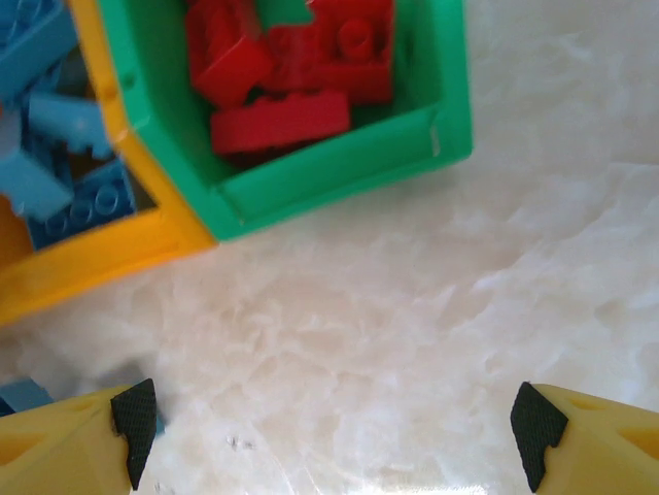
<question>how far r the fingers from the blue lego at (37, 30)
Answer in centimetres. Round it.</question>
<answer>22 cm</answer>
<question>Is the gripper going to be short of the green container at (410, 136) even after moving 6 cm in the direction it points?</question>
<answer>yes</answer>
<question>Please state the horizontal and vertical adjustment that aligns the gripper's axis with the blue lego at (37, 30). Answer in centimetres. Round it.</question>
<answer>left: 14 cm; up: 8 cm</answer>
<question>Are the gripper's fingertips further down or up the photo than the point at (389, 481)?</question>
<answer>up</answer>
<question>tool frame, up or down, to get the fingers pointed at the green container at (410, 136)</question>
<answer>up</answer>
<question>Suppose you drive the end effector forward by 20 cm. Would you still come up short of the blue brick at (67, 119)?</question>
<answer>no</answer>
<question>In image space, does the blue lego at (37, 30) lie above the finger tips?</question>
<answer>yes</answer>
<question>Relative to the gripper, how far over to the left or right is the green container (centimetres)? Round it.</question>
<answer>right: 3 cm</answer>
